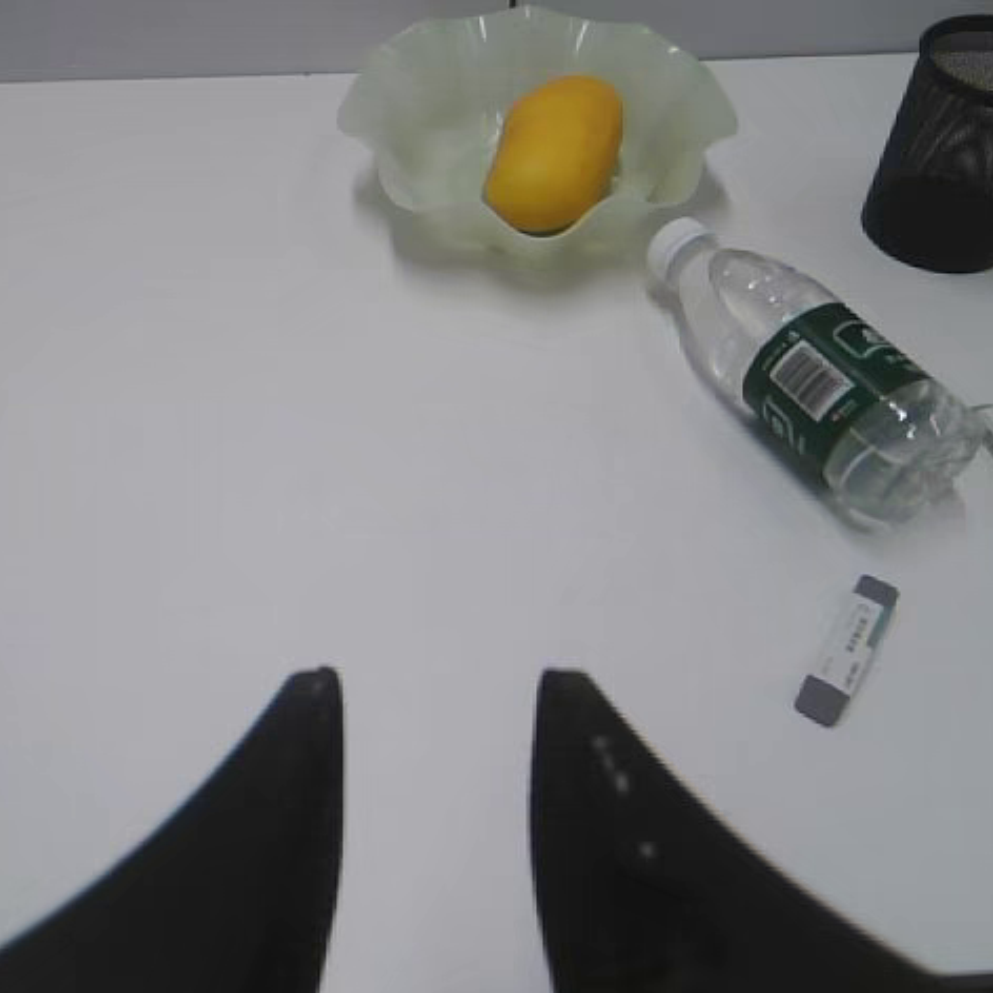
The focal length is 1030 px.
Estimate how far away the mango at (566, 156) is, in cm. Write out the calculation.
True size ≈ 6.2 cm
Edge pixels: (502, 136), (612, 171)
Apparent size = √((612 - 502)² + (171 - 136)²) = 115 px
Depth = focal length × true size / apparent size = 1030 × 6.2 / 115 = 55.5 cm
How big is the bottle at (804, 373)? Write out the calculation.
True size ≈ 17.7 cm
Edge pixels: (651, 243), (943, 491)
Apparent size = √((943 - 651)² + (491 - 243)²) = 383 px
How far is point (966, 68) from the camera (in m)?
0.528
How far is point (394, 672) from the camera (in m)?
0.395
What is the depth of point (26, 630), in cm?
41.1
